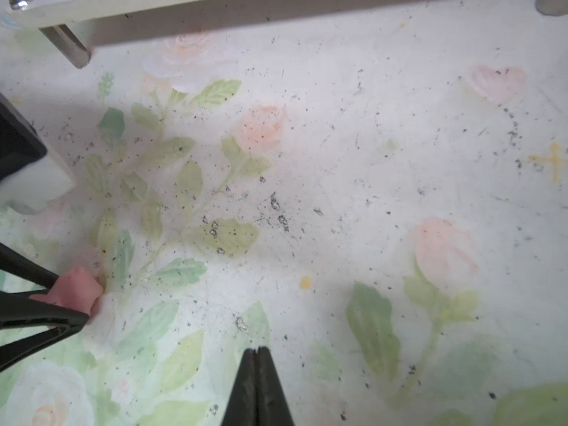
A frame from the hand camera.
Question: pixel (140, 143) further from lens than pixel (518, 326)
Yes or no?
Answer: yes

Question: Give an estimate of the distance between pixel (96, 109) and pixel (140, 143). No need to be exact.
Answer: 8 cm

Question: What distance separates pixel (454, 403) from the camera? No need to be exact.
Answer: 14 cm

Question: which one closer to camera, pixel (21, 266) or pixel (96, 109)?
Answer: pixel (21, 266)

Question: What's the depth to pixel (532, 274)? No need to be exact.
Answer: 15 cm

